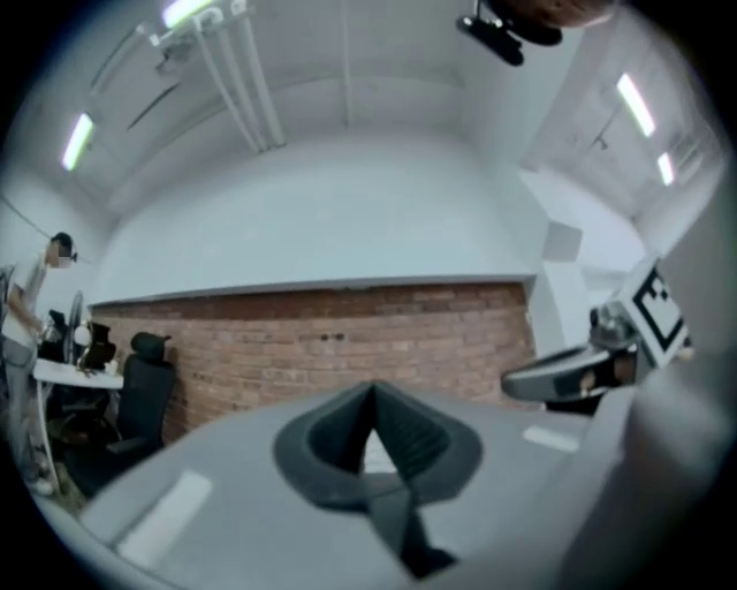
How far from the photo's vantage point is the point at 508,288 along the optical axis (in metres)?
0.844

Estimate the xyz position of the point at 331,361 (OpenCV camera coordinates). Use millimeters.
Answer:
(-174, 292, 731)

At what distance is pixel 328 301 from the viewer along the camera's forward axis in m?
0.823

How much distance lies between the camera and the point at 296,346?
0.752 metres

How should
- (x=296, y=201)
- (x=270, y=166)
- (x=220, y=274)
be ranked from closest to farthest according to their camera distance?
(x=220, y=274) → (x=296, y=201) → (x=270, y=166)

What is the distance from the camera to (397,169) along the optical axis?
0.971m

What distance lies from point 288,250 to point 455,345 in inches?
35.66

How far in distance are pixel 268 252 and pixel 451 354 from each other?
99.6 cm

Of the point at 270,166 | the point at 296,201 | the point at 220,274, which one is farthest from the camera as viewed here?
the point at 270,166

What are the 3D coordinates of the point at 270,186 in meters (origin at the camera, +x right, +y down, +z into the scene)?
(-0.666, -0.727, 0.947)

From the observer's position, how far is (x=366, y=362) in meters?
0.730

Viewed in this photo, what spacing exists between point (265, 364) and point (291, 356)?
0.146 meters

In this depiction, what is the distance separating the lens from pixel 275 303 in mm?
819

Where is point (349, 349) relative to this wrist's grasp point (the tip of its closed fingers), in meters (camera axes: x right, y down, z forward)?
(-0.101, 0.189, 0.638)

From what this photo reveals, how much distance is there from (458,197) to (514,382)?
1095 mm

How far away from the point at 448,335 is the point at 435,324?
8.2cm

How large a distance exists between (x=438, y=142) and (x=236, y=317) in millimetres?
1958

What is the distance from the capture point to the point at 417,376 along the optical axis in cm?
70.7

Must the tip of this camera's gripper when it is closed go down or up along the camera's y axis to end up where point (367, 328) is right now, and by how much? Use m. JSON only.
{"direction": "down", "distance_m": 0.100}

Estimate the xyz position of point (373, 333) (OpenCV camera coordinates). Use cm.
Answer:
(1.5, 17.3, 77.3)

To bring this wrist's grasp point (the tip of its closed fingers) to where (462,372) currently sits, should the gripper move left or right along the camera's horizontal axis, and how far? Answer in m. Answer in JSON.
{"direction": "right", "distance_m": 0.414}

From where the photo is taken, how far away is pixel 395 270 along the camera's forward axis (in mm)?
730

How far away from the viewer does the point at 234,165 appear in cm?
108.8

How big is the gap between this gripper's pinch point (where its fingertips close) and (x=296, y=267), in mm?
733

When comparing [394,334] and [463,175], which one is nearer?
[394,334]

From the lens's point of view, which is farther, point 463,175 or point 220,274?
point 463,175

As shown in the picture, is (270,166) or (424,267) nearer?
(424,267)
